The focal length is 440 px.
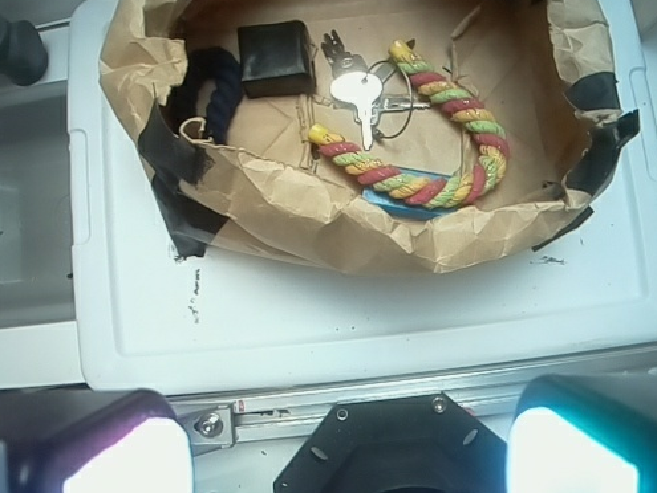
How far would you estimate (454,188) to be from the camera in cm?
28.6

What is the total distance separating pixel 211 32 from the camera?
0.318 m

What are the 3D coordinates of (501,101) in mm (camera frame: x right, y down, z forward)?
(120, -101, 302)

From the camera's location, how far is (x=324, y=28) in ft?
1.040

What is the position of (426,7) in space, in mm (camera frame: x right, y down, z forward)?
(71, -173, 313)

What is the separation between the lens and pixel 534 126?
29.9 cm

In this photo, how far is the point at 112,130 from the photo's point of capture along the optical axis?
33.6cm

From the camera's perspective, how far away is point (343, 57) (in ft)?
1.031

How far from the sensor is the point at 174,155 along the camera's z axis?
209mm

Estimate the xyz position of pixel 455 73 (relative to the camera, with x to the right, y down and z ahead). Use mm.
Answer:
(90, -122, 307)

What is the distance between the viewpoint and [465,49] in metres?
0.308

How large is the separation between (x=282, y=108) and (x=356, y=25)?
8.1 centimetres

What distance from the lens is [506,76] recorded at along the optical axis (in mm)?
303
